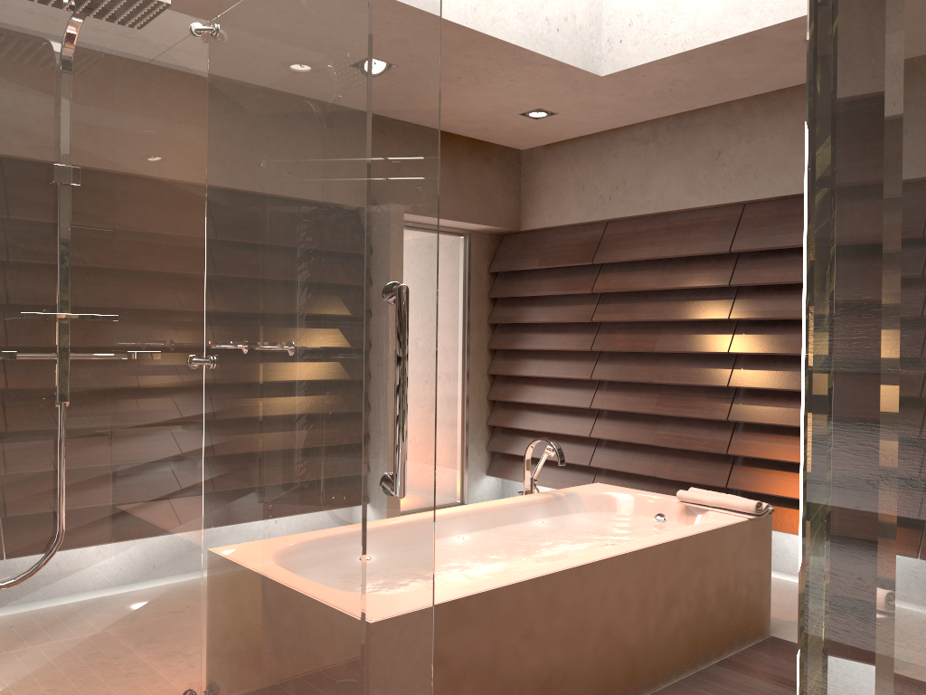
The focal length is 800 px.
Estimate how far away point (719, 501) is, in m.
3.310
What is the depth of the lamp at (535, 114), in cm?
461.0
